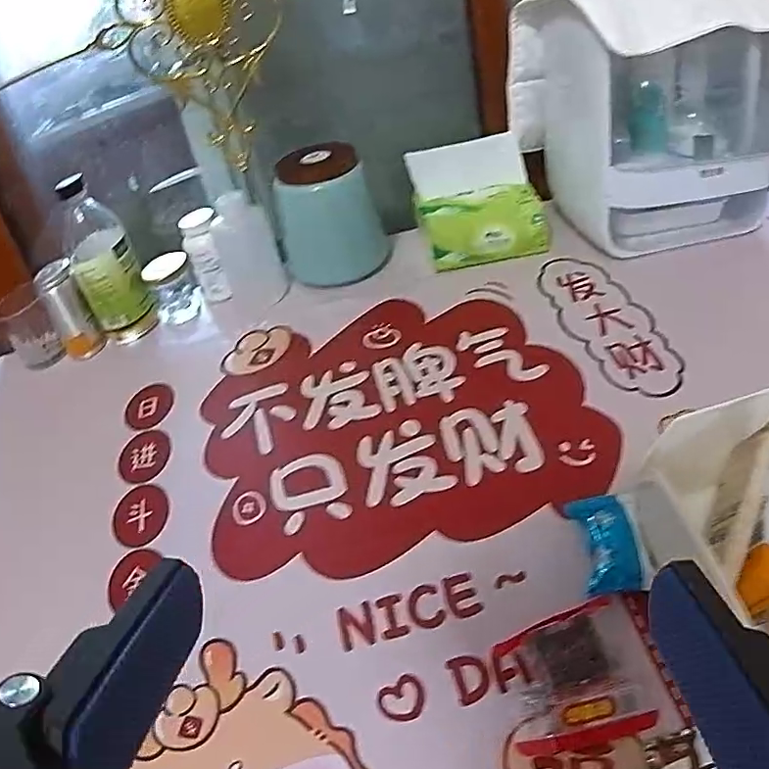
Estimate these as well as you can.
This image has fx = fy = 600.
1. Turn the image a quarter turn anticlockwise: which of the mint canister or the blue packet seen at 607,546 is then nearer the left-hand edge?
the mint canister
2. If the picture were mirrored vertically, on which side of the mint canister would the blue packet seen at 607,546 show up, right or left?
right
3. Sweeping the gripper from the image's left edge toward its right edge, which object does it meet first, the blue packet seen at 607,546 or the mint canister?
the mint canister
4. Would the mint canister take up less of the picture if it were relocated to the blue packet seen at 607,546's position?
no
5. After a left-right mirror of this image, would the part of the pink table cover seen at 51,485 sit in the right or left half?
right
